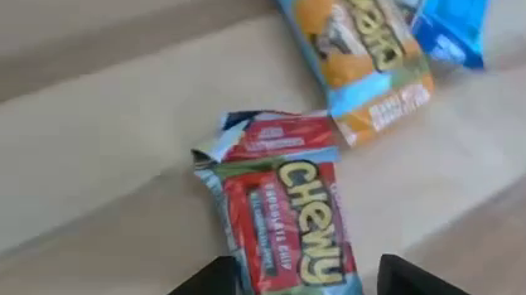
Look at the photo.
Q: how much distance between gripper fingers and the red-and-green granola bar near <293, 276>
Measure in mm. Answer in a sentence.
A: The straight-line distance between the gripper tips and the red-and-green granola bar near <293, 276> is 10 mm.
